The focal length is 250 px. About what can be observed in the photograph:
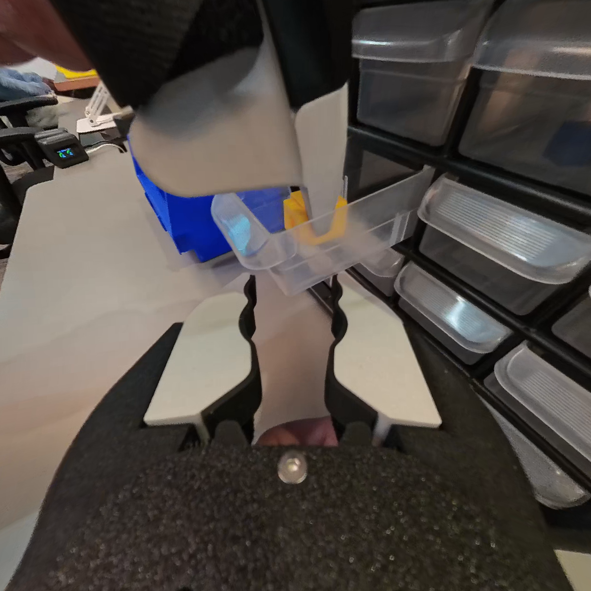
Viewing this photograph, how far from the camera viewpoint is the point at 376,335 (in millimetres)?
86

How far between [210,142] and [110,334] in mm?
255

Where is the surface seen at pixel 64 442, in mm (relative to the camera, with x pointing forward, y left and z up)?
(184, 172, -109)

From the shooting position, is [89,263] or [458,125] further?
[89,263]

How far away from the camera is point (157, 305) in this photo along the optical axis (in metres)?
0.27

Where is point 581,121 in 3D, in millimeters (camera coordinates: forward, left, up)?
(66, -76, 46)

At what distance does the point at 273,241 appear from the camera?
8.9 cm

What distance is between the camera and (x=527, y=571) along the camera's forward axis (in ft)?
0.12

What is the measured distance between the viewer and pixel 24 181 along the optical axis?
1020 mm

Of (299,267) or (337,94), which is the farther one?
(299,267)

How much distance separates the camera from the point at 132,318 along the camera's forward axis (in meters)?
0.26

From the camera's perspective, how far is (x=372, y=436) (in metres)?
0.07

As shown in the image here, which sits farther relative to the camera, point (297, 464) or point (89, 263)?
point (89, 263)

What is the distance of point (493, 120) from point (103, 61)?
108 mm

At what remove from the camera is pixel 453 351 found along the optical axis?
140 mm

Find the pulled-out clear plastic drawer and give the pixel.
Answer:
[319, 246]

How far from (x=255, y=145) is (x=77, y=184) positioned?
2.074 feet

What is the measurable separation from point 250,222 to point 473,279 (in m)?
0.10
